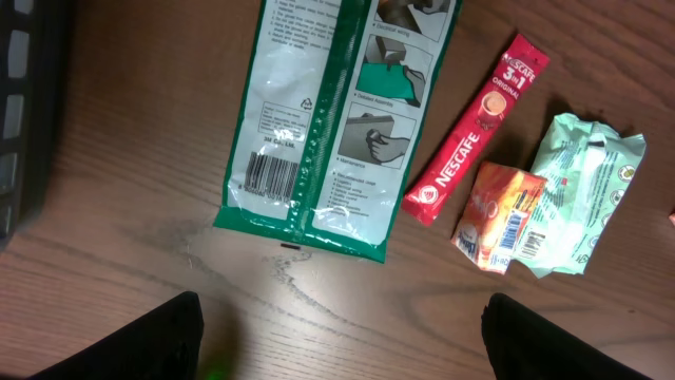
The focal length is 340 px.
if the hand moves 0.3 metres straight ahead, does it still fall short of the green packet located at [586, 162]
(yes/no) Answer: no
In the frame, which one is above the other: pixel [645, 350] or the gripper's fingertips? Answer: The gripper's fingertips appear above pixel [645, 350] in the frame.
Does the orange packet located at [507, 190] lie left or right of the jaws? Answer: Right!
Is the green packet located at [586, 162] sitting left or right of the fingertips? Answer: Pretty sure it's right.
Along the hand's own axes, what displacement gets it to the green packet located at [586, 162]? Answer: It's 0.189 metres right, 0.022 metres down and 0.172 metres forward in the gripper's frame.
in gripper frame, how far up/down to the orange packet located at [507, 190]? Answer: Shift 0.030 metres down.
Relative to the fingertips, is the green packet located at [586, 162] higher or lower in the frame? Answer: In the frame, the green packet located at [586, 162] appears higher than the fingertips.
